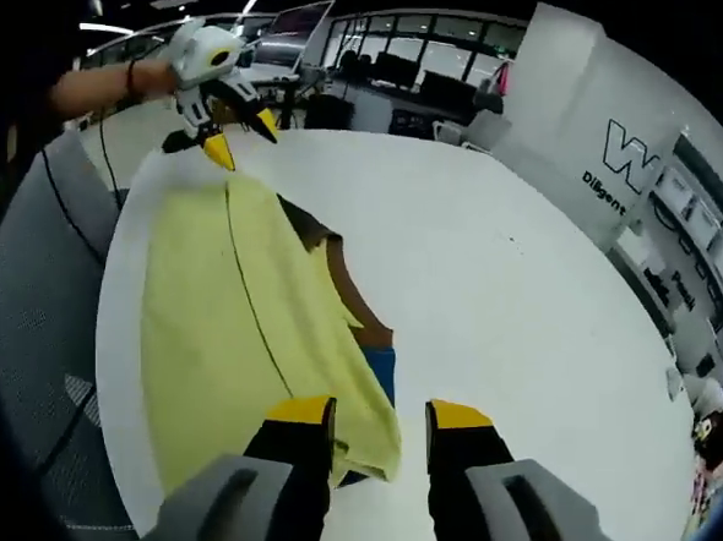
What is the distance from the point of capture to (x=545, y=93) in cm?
147.4

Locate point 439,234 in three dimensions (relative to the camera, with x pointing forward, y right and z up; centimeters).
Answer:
(34.6, 10.7, 5.1)

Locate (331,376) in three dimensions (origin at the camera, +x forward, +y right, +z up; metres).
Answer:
(0.173, -0.022, -0.075)

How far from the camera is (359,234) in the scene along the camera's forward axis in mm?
301

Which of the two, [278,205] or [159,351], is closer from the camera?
[159,351]

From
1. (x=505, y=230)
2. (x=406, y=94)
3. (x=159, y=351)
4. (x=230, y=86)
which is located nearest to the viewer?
(x=159, y=351)

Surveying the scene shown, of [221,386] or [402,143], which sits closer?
[221,386]

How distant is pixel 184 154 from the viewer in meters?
0.369

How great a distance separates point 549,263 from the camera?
0.396 m

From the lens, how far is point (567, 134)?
1.534 metres

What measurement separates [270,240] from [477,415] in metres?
0.237

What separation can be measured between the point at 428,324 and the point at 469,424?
0.155m

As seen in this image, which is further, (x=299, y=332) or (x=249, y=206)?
(x=249, y=206)

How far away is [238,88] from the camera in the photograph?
0.234 metres

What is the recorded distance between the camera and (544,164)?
0.815 metres

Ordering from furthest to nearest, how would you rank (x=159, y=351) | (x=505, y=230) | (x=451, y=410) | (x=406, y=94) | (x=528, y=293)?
(x=406, y=94)
(x=505, y=230)
(x=528, y=293)
(x=159, y=351)
(x=451, y=410)

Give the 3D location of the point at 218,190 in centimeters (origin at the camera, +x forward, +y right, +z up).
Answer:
(30.1, -19.4, 11.0)

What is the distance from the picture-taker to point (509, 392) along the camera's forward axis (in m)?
0.194

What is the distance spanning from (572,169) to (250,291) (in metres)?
2.678

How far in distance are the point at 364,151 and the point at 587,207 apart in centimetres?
90.0

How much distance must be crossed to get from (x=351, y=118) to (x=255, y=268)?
2.436m

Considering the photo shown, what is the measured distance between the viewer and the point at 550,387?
205mm

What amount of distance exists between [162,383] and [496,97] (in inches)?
108.84
